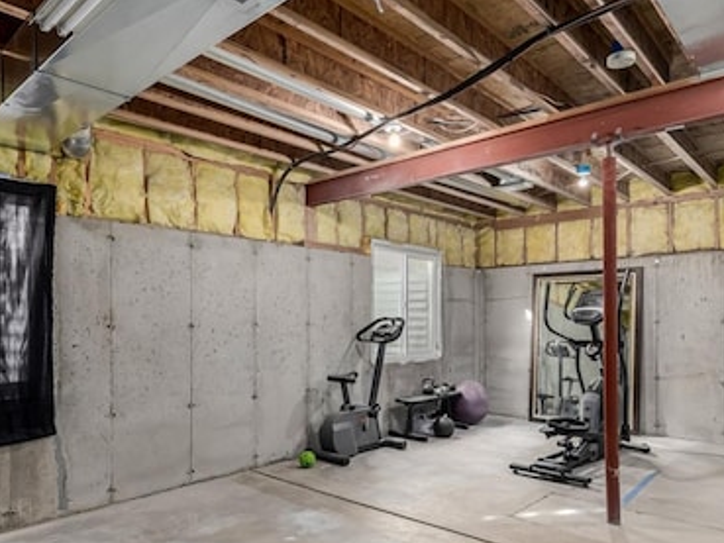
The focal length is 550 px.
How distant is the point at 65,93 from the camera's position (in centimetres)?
288

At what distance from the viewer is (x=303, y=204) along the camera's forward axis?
5.64 meters

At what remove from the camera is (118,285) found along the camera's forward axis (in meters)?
4.13

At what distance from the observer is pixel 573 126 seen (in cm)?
377

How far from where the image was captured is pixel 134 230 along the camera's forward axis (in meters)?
4.25

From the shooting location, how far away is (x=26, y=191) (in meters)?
3.69

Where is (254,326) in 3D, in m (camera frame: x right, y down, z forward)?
(-1.01, 0.53, 5.04)

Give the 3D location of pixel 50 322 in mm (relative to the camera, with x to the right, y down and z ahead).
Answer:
(-2167, 363, 3700)

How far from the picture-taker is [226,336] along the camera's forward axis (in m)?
4.80

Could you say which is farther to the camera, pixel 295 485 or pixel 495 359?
pixel 495 359

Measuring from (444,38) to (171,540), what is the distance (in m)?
3.33

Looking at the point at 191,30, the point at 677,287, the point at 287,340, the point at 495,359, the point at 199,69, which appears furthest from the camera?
the point at 495,359

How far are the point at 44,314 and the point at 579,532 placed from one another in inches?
151

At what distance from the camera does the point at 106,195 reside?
13.6 ft

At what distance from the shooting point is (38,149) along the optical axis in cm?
381

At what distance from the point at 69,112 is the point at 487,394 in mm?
6360

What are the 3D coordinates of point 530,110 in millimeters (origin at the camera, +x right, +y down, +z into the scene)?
(1273, -1200, 4357)

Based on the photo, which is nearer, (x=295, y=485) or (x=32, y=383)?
(x=32, y=383)

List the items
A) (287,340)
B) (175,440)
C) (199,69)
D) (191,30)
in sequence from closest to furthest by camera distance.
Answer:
(191,30), (199,69), (175,440), (287,340)

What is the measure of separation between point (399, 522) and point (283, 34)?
3.16m

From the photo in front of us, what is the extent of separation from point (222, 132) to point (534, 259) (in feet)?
15.5

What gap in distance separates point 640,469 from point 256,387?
3.61 m

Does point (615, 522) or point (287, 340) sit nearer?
point (615, 522)
